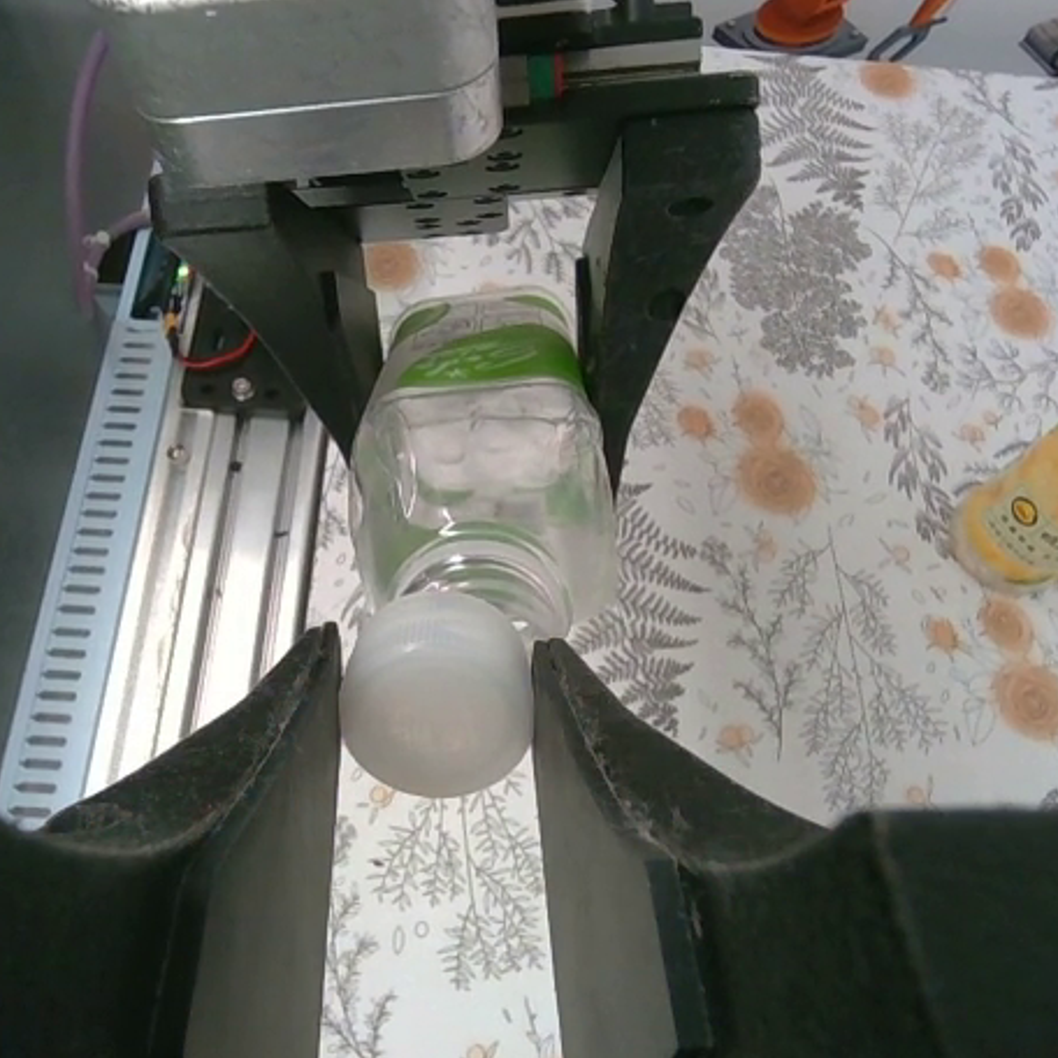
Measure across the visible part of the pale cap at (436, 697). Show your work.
Real size ≈ 3.3 cm
Edge pixels: (436, 592), (436, 796)
Size in the image = 796 - 592 = 204 px
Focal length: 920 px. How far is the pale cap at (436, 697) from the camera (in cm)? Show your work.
Distance = focal length * real size / size in the image = 920 * 3.3 / 204 = 14.9 cm
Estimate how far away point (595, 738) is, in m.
0.099
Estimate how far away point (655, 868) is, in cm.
6.2
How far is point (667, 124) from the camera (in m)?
0.143
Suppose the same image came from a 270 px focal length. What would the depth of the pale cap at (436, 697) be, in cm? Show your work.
Distance = focal length * real size / size in the image = 270 * 3.3 / 204 = 4.4 cm
